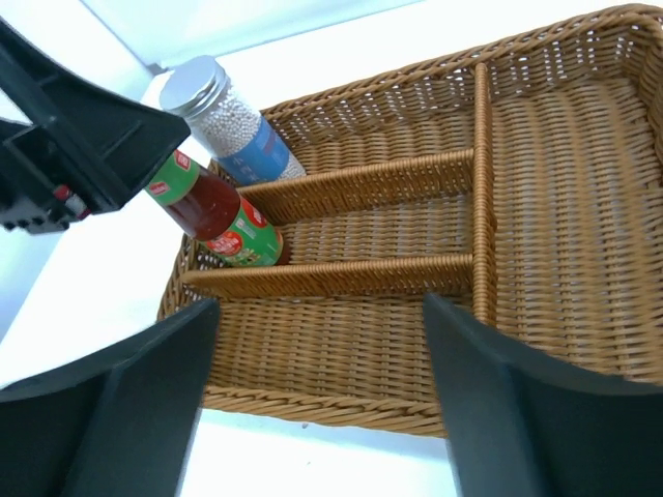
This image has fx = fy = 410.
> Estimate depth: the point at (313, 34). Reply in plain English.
Approximately 568 mm.
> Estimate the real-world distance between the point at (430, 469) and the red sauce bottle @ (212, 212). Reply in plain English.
That's roughly 234 mm.
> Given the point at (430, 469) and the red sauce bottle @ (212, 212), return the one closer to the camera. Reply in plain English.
Going with the point at (430, 469).
